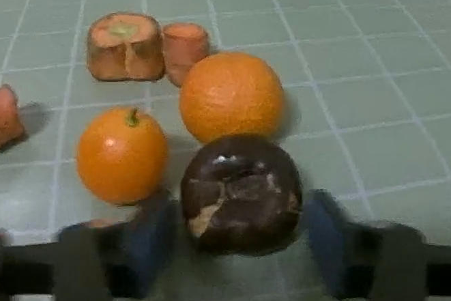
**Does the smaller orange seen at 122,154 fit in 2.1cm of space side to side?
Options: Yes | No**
No

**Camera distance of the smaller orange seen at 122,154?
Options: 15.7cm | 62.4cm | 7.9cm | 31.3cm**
15.7cm

